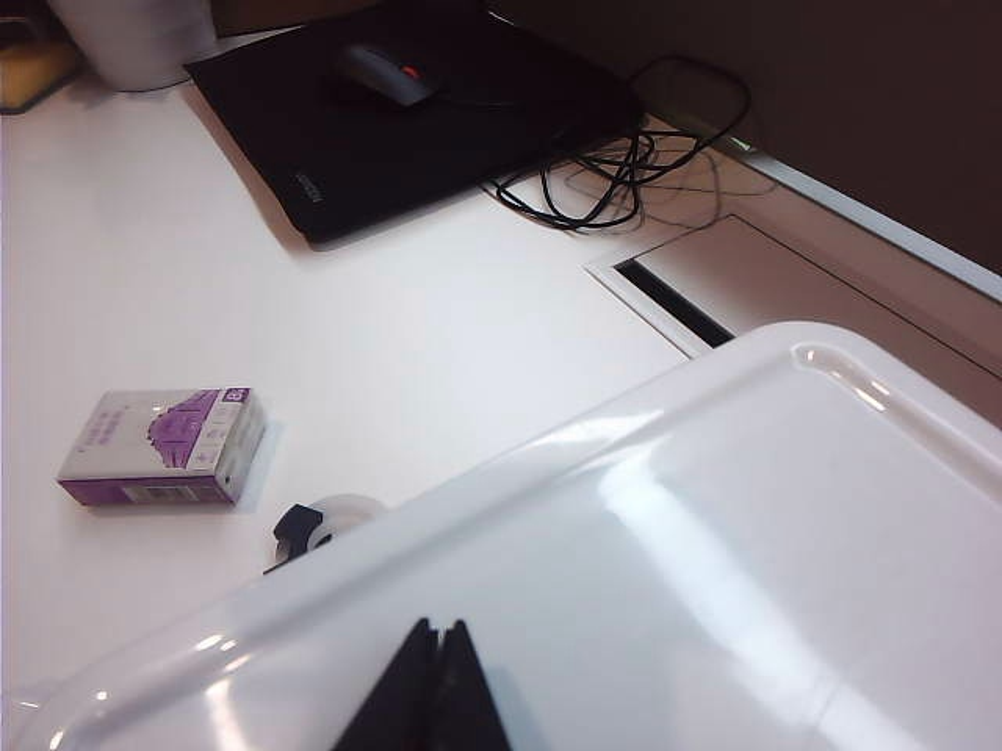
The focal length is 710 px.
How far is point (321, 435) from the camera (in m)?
0.363
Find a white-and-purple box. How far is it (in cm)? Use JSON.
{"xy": [151, 446], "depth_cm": 32.8}
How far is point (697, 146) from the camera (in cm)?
50.8
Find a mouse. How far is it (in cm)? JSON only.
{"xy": [370, 66], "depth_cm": 57.3}
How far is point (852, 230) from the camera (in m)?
0.450
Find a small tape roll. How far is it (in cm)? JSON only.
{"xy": [346, 512], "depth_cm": 31.4}
